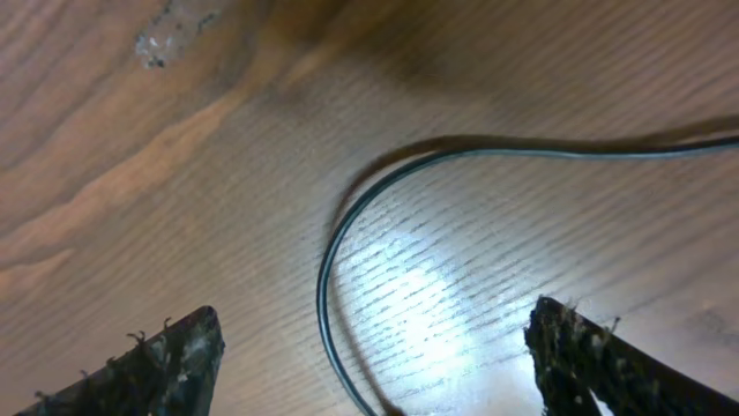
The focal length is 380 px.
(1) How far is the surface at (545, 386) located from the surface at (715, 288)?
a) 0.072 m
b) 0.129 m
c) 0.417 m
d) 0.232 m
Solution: b
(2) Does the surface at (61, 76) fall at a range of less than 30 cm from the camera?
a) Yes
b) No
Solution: a
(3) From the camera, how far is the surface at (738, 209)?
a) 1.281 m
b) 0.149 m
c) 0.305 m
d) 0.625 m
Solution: b
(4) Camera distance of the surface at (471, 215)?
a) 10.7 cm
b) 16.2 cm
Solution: b
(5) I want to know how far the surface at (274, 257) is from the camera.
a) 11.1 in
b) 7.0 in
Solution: b
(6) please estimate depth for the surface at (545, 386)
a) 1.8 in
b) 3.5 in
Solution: b
